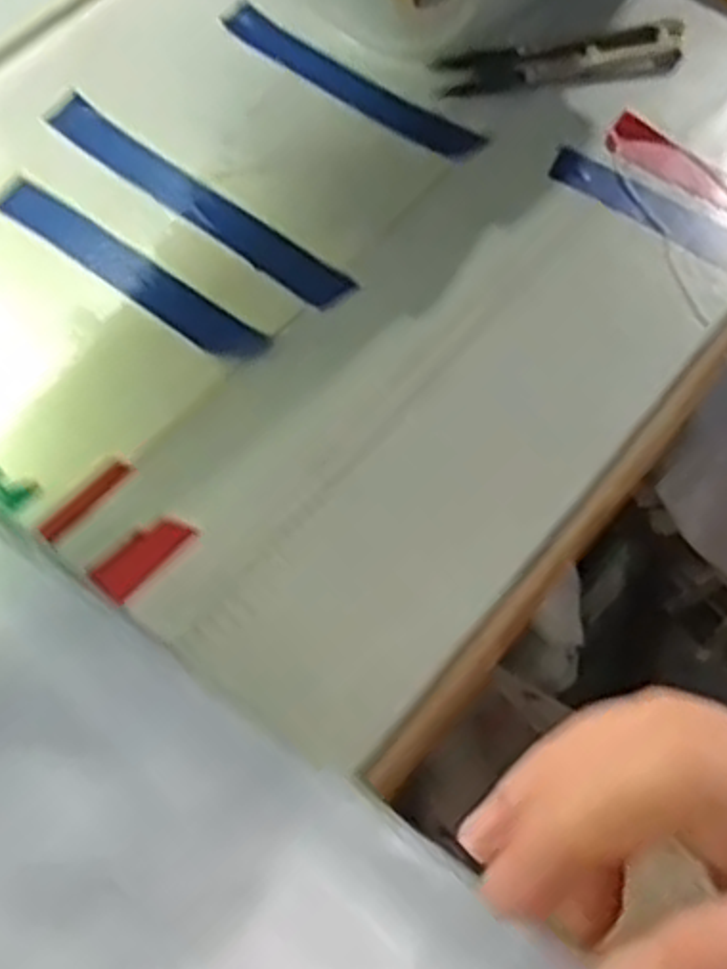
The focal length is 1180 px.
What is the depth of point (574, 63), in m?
0.470
